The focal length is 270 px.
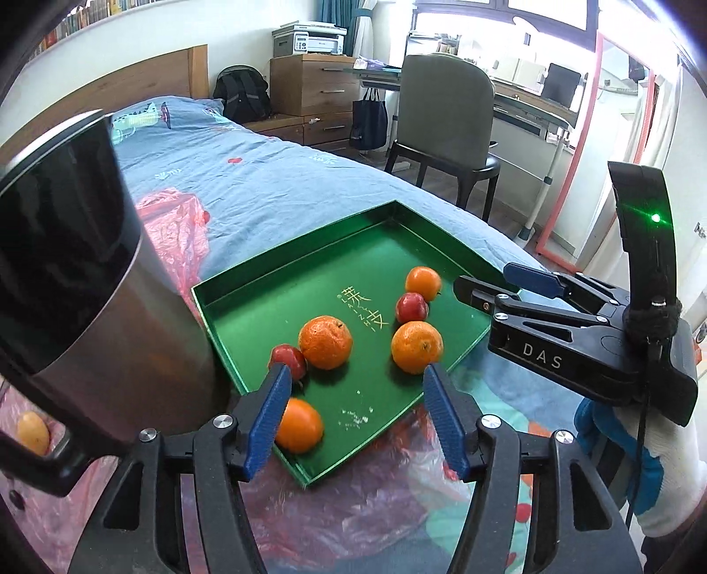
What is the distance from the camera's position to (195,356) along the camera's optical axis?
0.167 metres

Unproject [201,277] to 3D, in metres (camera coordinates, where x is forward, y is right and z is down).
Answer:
(0.285, -0.182, -0.025)

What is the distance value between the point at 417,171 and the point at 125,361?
2.078 metres

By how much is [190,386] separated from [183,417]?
2.5cm

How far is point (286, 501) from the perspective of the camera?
0.150 m

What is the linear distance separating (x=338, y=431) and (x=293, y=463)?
0.155 ft

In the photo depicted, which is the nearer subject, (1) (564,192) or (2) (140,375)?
(2) (140,375)

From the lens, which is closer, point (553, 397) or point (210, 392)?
point (210, 392)

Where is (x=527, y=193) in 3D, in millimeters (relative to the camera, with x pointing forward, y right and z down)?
(1238, 984, -598)

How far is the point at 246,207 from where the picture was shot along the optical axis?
1.317 feet

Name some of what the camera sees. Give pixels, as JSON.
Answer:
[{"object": "metal bin", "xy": [102, 309]}]

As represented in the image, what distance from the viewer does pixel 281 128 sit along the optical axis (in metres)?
1.310

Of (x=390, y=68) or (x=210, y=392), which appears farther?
(x=390, y=68)

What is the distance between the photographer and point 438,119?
0.844 meters

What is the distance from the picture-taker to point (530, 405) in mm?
208

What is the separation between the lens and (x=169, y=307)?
138 millimetres

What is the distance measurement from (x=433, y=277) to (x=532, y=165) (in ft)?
4.599

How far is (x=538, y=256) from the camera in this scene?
1.263 m
